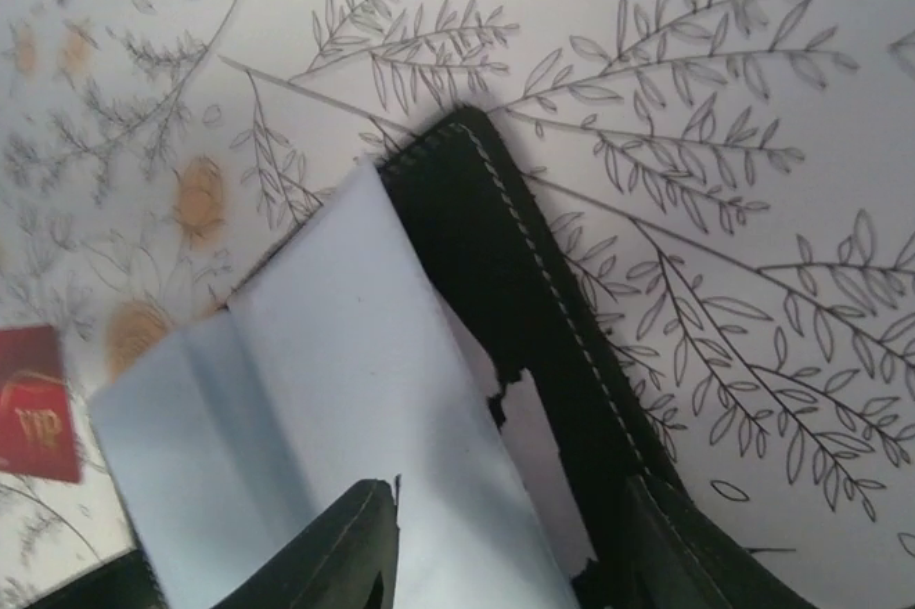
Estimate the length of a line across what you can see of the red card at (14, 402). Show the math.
Actual span ≈ 5.3 cm
Endpoints: (1, 330), (27, 473)
Apparent span = √((27 - 1)² + (473 - 330)²) = 145 px
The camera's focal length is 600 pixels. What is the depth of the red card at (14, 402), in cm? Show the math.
Depth = focal length · actual span / apparent span = 600 · 5.3 / 145 = 21.9 cm
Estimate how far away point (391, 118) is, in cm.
11.5
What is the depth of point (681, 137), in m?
0.09
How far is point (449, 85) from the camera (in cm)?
10.8
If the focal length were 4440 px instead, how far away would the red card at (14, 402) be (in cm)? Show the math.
Depth = focal length · actual span / apparent span = 4440 · 5.3 / 145 = 162.3 cm
